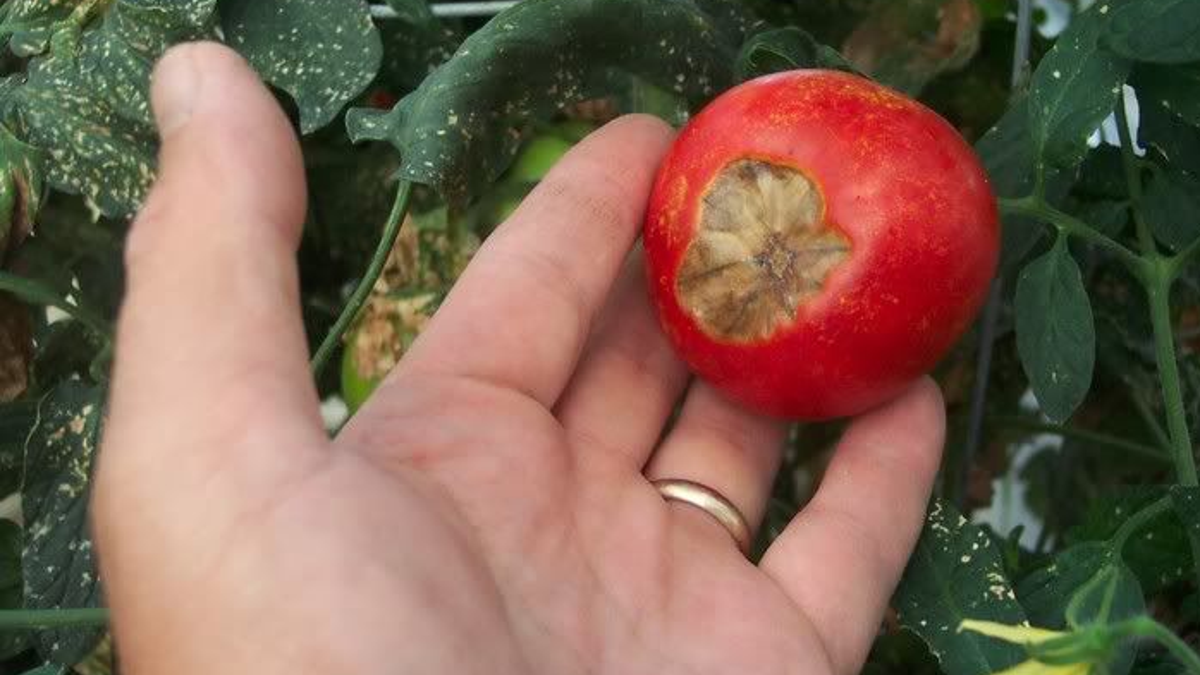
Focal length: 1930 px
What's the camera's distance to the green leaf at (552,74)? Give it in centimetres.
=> About 37.2 centimeters
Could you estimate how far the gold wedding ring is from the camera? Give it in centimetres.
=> About 39.1 centimeters
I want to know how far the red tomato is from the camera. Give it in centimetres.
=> About 35.6 centimeters
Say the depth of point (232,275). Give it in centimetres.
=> About 29.6 centimeters
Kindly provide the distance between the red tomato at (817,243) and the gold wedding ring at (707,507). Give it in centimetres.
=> About 6.6 centimeters
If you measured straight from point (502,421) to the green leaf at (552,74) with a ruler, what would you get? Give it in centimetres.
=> About 6.8 centimeters
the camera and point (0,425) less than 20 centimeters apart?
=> No
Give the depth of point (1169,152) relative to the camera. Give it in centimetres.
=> About 38.1 centimeters
